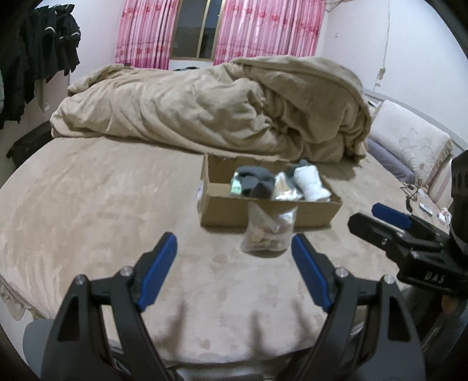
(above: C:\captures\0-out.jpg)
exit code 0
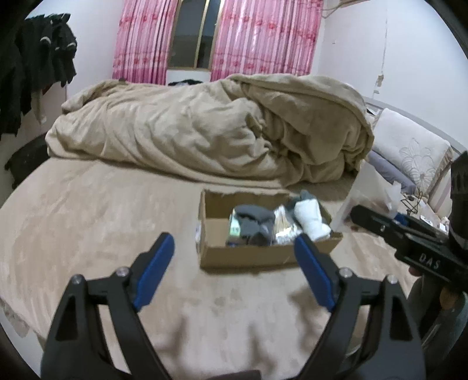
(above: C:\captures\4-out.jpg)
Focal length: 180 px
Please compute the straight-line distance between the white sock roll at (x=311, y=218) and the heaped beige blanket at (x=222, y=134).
27.3 cm
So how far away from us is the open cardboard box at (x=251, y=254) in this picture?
24.2 cm
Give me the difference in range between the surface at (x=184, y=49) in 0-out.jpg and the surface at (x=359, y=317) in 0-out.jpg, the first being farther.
188.8 cm
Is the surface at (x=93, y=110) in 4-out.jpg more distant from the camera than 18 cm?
Yes
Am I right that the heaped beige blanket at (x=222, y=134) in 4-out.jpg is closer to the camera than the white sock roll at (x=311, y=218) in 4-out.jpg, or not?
No
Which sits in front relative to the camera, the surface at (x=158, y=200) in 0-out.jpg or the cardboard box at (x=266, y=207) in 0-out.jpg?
The cardboard box at (x=266, y=207) in 0-out.jpg
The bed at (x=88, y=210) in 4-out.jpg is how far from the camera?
29.0 cm
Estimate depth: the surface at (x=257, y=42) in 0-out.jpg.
197.6 cm
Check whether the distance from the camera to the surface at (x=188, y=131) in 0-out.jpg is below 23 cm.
No
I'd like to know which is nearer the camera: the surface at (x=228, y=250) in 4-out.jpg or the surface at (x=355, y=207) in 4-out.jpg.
The surface at (x=355, y=207) in 4-out.jpg
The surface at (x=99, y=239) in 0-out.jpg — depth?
20.5 cm
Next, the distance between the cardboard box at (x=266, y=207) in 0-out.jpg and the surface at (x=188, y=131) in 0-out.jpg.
31.2 cm
